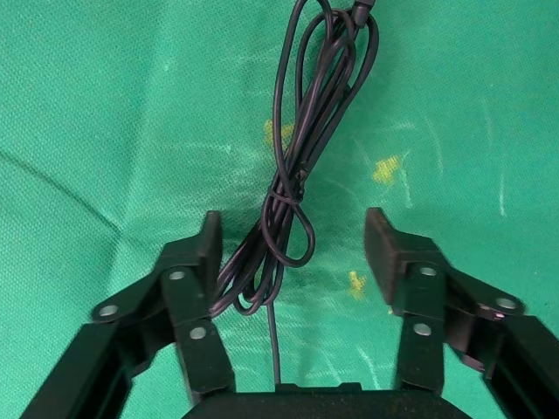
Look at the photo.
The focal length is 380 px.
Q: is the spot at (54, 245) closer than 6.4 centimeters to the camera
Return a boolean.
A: false
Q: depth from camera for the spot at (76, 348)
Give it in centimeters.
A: approximately 8.4 centimeters
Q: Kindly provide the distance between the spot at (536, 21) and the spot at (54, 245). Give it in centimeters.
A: approximately 24.0 centimeters
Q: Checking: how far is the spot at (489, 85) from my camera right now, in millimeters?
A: approximately 185 millimeters
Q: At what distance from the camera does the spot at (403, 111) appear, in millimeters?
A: approximately 177 millimeters
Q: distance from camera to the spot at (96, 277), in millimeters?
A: approximately 157 millimeters
